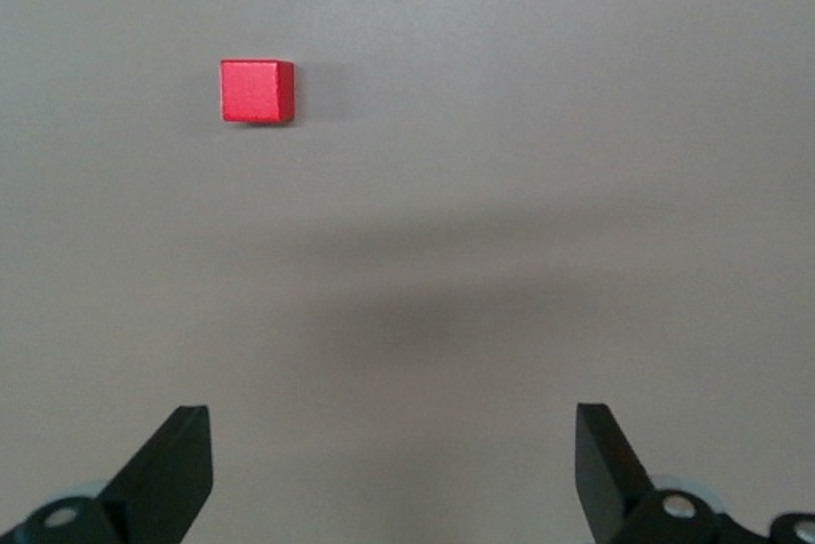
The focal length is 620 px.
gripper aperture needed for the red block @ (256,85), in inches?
approximately 2.3 inches
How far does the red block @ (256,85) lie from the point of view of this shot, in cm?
approximately 49.7 centimetres
